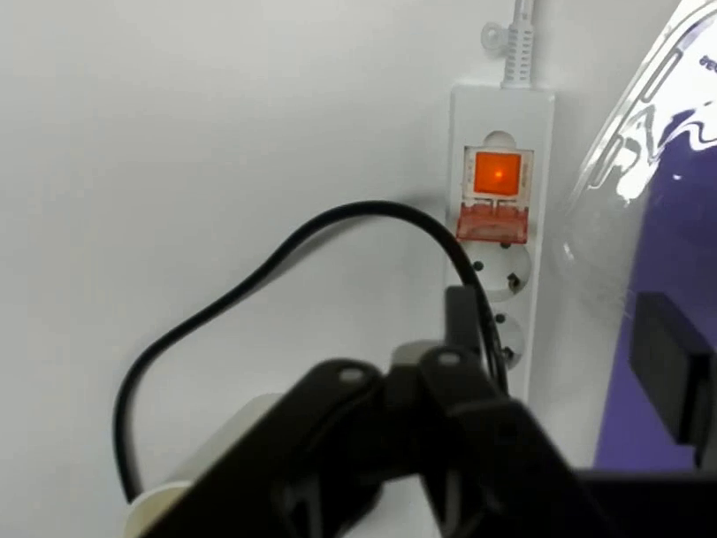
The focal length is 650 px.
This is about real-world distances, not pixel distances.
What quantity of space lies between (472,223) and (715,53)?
14.6 centimetres

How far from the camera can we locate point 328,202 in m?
0.368

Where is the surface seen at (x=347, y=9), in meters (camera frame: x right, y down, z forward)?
(-0.005, -0.132, 0.330)

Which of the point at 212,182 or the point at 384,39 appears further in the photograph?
the point at 212,182

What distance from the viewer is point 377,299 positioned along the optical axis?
38.2 cm

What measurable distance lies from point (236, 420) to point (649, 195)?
0.274m

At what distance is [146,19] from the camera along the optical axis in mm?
357

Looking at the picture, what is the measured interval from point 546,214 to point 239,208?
6.84 inches

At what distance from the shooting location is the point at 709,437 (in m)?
0.120

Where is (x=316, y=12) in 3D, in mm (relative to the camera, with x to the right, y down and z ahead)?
(-21, -131, 335)

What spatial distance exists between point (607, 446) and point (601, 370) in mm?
52

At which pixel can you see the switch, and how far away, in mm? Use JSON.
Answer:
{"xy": [499, 173], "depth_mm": 305}

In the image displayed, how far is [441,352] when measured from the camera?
0.126 m

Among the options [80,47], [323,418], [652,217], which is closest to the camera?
[323,418]

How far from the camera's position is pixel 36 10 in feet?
1.212

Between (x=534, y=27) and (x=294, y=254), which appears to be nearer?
(x=534, y=27)

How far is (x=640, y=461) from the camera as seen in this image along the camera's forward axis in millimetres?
378

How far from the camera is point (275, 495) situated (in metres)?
0.091
